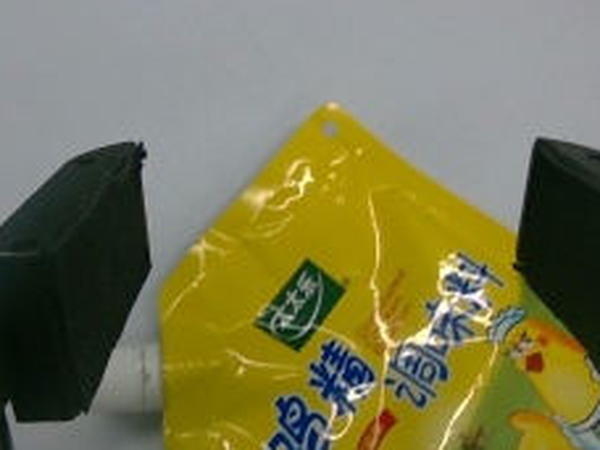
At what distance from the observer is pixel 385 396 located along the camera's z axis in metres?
0.192

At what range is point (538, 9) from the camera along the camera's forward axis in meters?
0.297

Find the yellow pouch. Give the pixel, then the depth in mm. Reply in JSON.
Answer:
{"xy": [427, 375], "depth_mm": 195}

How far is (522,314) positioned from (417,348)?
0.132 ft

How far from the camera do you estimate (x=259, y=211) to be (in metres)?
0.220

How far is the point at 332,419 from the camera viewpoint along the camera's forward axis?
187 mm

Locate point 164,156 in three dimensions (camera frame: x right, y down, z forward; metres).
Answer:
(-0.056, -0.028, 0.235)

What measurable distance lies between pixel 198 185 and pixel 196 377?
79 millimetres

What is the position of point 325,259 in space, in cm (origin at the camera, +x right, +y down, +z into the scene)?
(0.9, 1.3, 21.5)

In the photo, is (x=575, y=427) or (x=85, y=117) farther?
(x=85, y=117)

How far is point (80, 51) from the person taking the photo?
0.836 feet

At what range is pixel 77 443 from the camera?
0.185m

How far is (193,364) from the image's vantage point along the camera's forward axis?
7.42 inches

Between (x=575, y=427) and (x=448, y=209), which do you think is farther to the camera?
(x=448, y=209)

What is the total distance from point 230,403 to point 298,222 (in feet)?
0.233

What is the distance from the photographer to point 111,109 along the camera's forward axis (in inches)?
9.56

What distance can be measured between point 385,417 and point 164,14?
0.671ft

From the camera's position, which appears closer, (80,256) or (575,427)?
(80,256)
